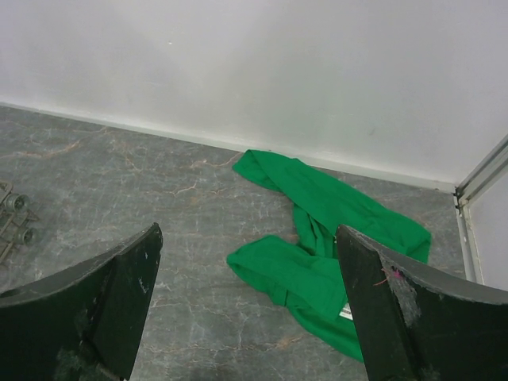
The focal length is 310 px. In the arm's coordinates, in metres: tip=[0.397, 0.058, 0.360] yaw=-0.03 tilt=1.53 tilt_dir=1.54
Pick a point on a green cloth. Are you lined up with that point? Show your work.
Green cloth: at (300, 277)
Where the gripper would land if it went straight down: (246, 361)
Gap right in the picture: about 0.075 m
Gap up in the picture: about 0.098 m
Picture right, in the arm's axes = (cos(yaw), sin(yaw)) = (cos(-0.03), sin(-0.03)) = (1.000, -0.030)
Picture up, in the arm's axes = (-sin(yaw), cos(yaw)) = (0.030, 1.000)
Move = gap right * picture right + gap up * picture up = 0.075 * (1.000, -0.030) + 0.098 * (0.030, 1.000) = (0.078, 0.096) m
Target = tip + move = (0.397, 0.058) + (0.078, 0.096) = (0.475, 0.154) m
Distance to move = sqrt(0.078^2 + 0.096^2) = 0.124 m
Lined up (within 0.02 m)? 0.124 >= 0.02, so no
